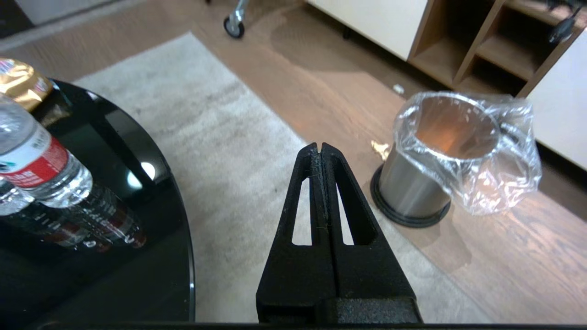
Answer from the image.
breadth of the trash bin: 34.9 cm
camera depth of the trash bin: 76.6 cm
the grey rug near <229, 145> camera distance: 102.1 cm
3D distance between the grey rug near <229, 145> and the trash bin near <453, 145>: 68.1 cm
